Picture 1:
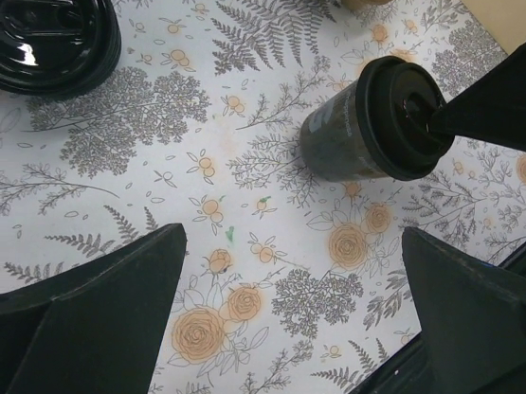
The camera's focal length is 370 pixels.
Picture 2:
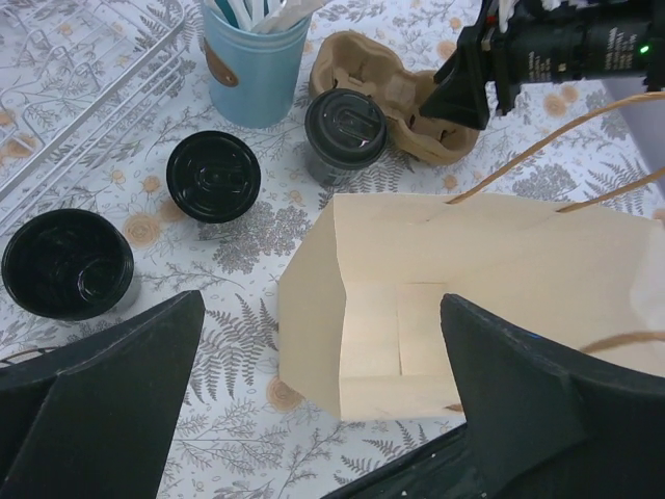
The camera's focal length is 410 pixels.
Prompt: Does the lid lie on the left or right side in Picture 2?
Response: Left

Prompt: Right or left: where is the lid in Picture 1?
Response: Right

